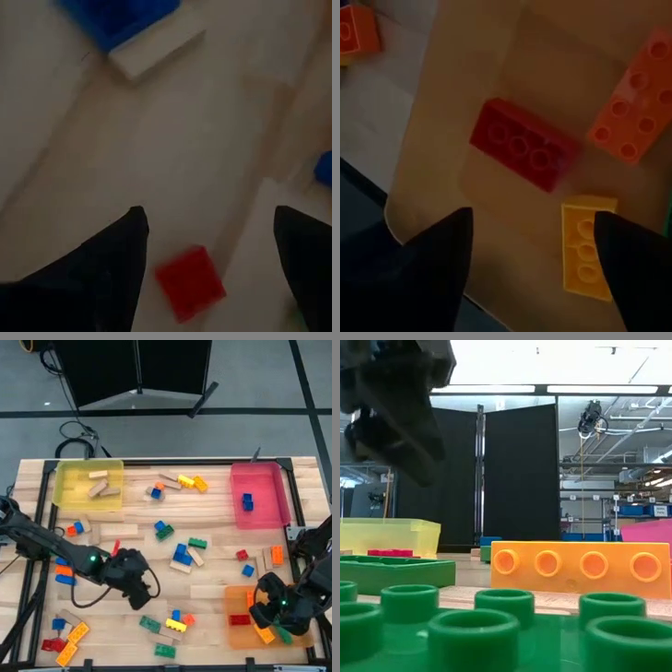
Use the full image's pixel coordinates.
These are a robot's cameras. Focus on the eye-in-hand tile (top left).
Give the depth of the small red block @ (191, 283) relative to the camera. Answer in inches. 6.7 inches.
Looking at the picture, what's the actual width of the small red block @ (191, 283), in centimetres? 3.1 centimetres.
